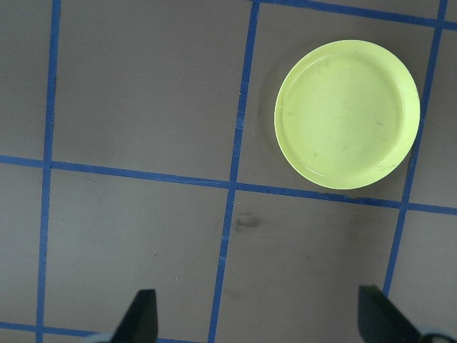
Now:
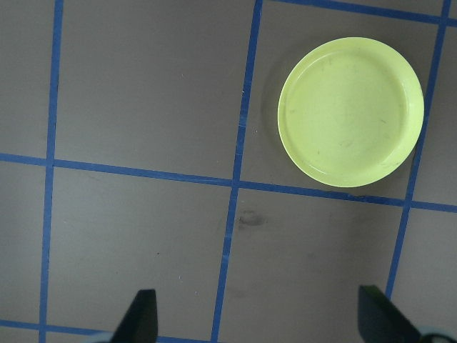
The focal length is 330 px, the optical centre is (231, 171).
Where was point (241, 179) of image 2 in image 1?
[238, 181]
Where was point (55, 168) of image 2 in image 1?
[52, 170]
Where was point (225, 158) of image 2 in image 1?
[222, 160]
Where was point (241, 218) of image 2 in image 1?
[238, 220]
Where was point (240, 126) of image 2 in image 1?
[238, 128]
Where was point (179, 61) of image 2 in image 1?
[176, 63]
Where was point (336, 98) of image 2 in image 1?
[333, 101]
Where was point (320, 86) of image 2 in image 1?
[317, 89]
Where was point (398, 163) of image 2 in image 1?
[394, 165]
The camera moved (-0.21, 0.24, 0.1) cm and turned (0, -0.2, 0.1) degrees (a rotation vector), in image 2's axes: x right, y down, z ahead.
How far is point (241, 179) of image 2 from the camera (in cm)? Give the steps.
Same point in image 1: (238, 181)
Lens distortion: small
With the camera's turn undone = (238, 181) rotated by (0, 0.2, -0.1) degrees = (239, 181)
Disparity in x = 239 - 241 = -2 px, too small to triangulate
Depth ~ 44.6 cm
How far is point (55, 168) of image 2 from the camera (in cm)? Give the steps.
Same point in image 1: (52, 170)
Lens distortion: small
With the camera's turn undone = (52, 170) rotated by (0, 0.2, -0.1) degrees = (53, 170)
Disparity in x = 53 - 55 = -2 px, too small to triangulate
Depth ~ 43.7 cm
